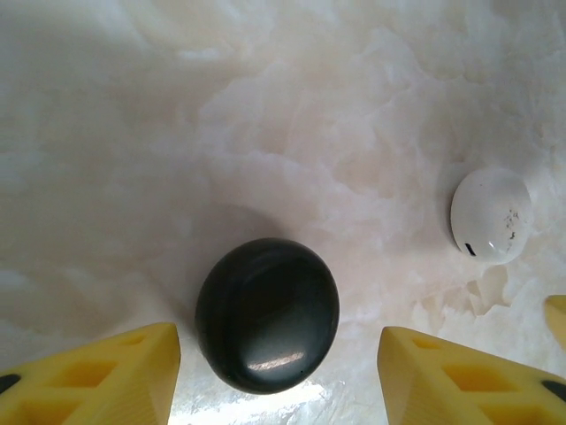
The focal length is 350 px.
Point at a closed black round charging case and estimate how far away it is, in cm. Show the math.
Pixel: (267, 314)
Edges: (267, 238), (267, 394)
Size in pixels = 394 - 238 = 156 px
True size ≈ 4.8 cm
Depth = focal length · true size / size in pixels = 350 · 4.8 / 156 = 10.8 cm
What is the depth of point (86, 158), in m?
0.10
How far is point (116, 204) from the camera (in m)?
0.10
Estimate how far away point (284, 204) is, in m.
0.13
